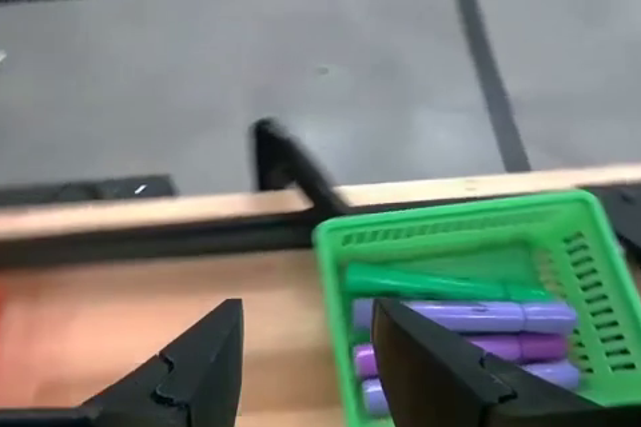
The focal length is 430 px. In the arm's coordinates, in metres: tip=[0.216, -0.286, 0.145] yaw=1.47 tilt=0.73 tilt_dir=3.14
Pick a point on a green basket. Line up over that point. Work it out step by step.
Green basket: at (584, 286)
Going straight down, the gripper lands at: (310, 367)
Gap right in the image ≈ 0.156 m
Gap up in the image ≈ 0.042 m
Image right, in the arm's axes = (cos(yaw), sin(yaw)) = (cos(1.47), sin(1.47)) = (0.101, 0.995)
Image up, in the arm's axes = (-sin(yaw), cos(yaw)) = (-0.995, 0.101)
Move = gap right × image right + gap up × image up = 0.156 × (0.101, 0.995) + 0.042 × (-0.995, 0.101) = (-0.026, 0.159) m
New position = tip + move = (0.216, -0.286) + (-0.026, 0.159) = (0.190, -0.127) m
Length of the move = √((-0.026)² + 0.159²) = 0.161 m
Already lined up (within 0.02 m)? 0.161 ≥ 0.02, so no
